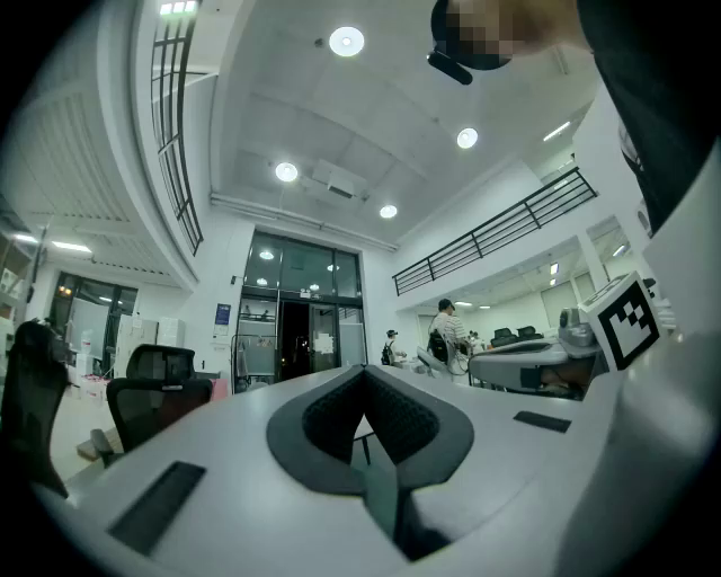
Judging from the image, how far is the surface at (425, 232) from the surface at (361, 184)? roughly 286 centimeters
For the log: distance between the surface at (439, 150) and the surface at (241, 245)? roughly 629 centimeters
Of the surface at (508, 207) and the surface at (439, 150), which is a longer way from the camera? the surface at (439, 150)
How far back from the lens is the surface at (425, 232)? roughly 577 centimeters
